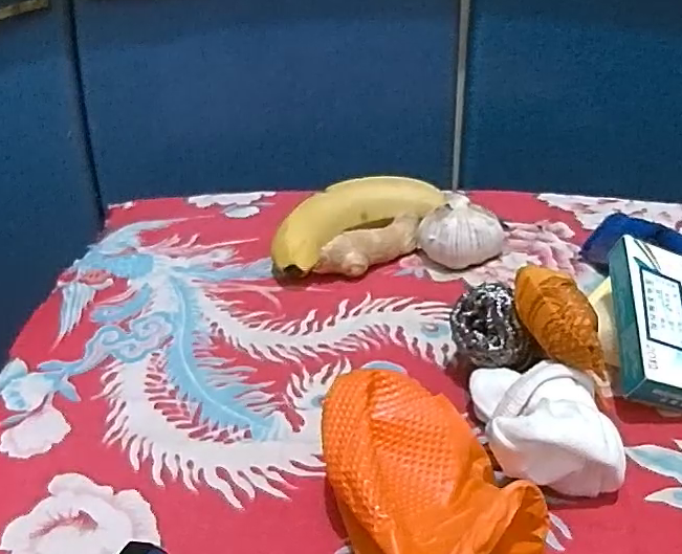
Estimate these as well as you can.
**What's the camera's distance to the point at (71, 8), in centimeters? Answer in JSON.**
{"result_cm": 56.2}

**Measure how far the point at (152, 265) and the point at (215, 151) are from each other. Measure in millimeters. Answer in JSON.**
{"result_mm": 229}

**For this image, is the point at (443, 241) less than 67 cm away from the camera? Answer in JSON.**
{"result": true}

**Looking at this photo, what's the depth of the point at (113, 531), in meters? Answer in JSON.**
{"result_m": 0.242}

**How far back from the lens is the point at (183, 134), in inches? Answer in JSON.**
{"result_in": 24.8}

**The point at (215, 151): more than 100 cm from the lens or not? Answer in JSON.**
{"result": false}

